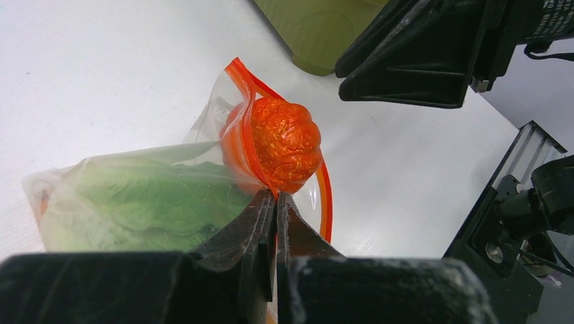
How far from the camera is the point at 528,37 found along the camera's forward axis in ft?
0.619

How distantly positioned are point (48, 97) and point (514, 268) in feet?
2.176

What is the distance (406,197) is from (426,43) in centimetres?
31.1

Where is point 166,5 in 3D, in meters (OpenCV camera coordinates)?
(-0.192, -0.250, 0.497)

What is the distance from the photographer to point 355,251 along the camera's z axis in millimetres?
394

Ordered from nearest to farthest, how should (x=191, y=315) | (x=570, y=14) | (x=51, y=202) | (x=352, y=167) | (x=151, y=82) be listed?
1. (x=191, y=315)
2. (x=570, y=14)
3. (x=51, y=202)
4. (x=151, y=82)
5. (x=352, y=167)

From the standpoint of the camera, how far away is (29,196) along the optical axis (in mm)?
305

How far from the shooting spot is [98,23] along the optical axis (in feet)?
1.433

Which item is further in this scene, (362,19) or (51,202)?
(362,19)

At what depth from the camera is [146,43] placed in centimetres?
44.7

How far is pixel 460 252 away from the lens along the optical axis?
0.444 metres

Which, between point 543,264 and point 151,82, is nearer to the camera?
point 151,82

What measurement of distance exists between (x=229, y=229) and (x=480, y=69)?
0.628 ft

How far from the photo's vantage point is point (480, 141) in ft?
1.934

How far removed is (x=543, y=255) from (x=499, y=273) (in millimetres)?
110

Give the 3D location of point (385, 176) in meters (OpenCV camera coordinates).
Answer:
(0.148, 0.021, 0.471)

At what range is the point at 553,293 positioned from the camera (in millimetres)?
462

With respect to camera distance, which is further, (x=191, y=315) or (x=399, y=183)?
(x=399, y=183)

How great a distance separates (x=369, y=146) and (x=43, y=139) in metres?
0.421

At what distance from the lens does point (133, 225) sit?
27.6 centimetres

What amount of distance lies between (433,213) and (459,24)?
0.342 metres

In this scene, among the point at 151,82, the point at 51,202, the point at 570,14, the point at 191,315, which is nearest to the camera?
the point at 191,315

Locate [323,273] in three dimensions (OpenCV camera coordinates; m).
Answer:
(0.004, 0.012, 0.033)
